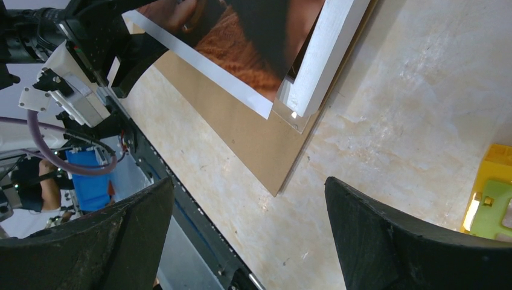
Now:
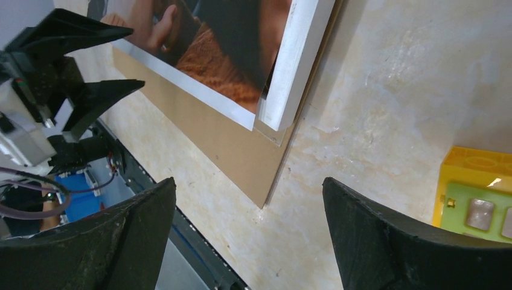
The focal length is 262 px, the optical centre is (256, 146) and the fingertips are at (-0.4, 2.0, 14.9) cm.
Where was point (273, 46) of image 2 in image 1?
[300, 35]
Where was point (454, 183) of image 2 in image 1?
[494, 181]
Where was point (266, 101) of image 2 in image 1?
[293, 85]
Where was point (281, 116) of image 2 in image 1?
[307, 102]
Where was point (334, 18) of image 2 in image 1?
[374, 2]
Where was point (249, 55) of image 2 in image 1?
[275, 40]
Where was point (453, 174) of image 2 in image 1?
[493, 171]
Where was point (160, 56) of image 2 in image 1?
[180, 36]
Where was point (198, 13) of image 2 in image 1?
out of view
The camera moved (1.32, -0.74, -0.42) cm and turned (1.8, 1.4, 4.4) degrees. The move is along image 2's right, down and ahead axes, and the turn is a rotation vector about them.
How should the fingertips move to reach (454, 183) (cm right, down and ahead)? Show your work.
In image 1: (494, 181)
Lens distortion: small
Corrected for the turn = (494, 181) rotated by (-1.8, -1.4, -4.4) degrees = (486, 171)
Disparity in x = 486 - 454 = 32 px
Pixels from centre = 486 - 256 = 230 px
Depth = (focal length × move right - pixels from centre × move ahead) / disparity = (262 × 1.32 - 230 × (-0.42)) / 32 = (345.84 - (-96.6)) / 32 = 442.44 / 32 = 13.8 cm
Right of the camera ≈ 10.6 cm
Down from the camera ≈ 2.0 cm
Offset = (right, down, depth) - fingertips = (10.6, 2.0, 13.8) - (-0.4, 2.0, 14.9) = (11.0, 0.0, -1.1) cm
Between the fingers? no
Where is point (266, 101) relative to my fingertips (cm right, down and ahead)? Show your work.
In image 1: (293, 85)
Lens distortion: small
Corrected for the turn = (293, 85) rotated by (-1.8, -1.4, -4.4) degrees = (282, 91)
Disparity in x = 282 - 266 = 16 px
Pixels from centre = 282 - 256 = 26 px
Depth = (focal length × move right - pixels from centre × move ahead) / disparity = (262 × 1.32 - 26 × (-0.42)) / 16 = (345.84 - (-10.92)) / 16 = 356.76 / 16 = 22.3 cm
Right of the camera = (x - centre x) × depth / focal length = (266 - 256) × 22.3 / 262 = 0.9 cm
Down from the camera = (y - centre y) × depth / focal length = (101 - 146) × 22.3 / 262 = -3.8 cm
Offset = (right, down, depth) - fingertips = (0.9, -3.8, 22.3) - (-0.4, 2.0, 14.9) = (1.3, -5.8, 7.4) cm
Between the fingers? no
